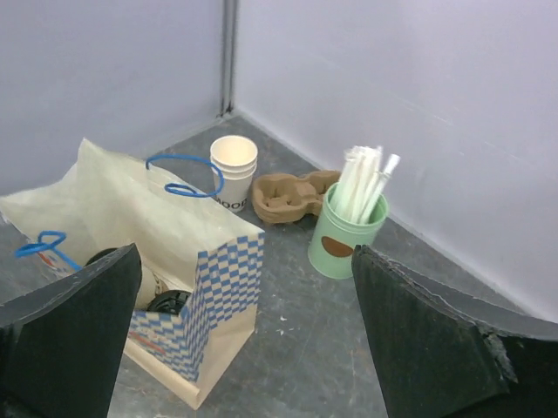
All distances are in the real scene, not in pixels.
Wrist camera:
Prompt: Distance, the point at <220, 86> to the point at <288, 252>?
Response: About 55cm apart.

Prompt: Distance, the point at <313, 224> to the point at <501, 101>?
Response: About 39cm apart.

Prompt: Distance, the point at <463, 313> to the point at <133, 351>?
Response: About 53cm apart.

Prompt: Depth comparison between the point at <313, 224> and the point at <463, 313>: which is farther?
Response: The point at <313, 224> is farther.

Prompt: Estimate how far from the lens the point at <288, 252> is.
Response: Estimated at 74cm.

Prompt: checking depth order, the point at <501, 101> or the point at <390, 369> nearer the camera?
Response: the point at <390, 369>

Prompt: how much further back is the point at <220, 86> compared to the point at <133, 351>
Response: Something like 51cm.

